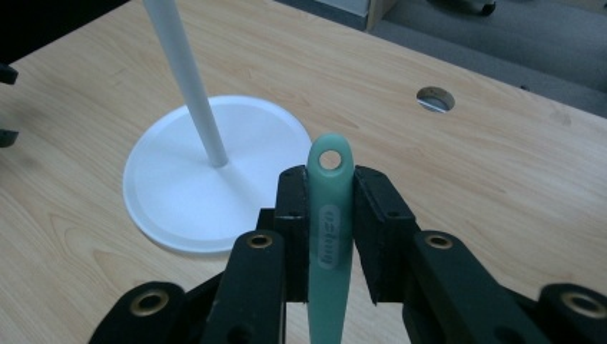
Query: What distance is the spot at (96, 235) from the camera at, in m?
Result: 0.304 m.
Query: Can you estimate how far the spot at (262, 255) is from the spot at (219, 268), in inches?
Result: 9.6 in.
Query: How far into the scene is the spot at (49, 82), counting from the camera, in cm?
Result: 43.2 cm.
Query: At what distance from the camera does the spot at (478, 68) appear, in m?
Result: 1.379 m.
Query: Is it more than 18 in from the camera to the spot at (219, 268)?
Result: No.
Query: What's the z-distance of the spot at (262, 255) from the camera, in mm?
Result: 65 mm.
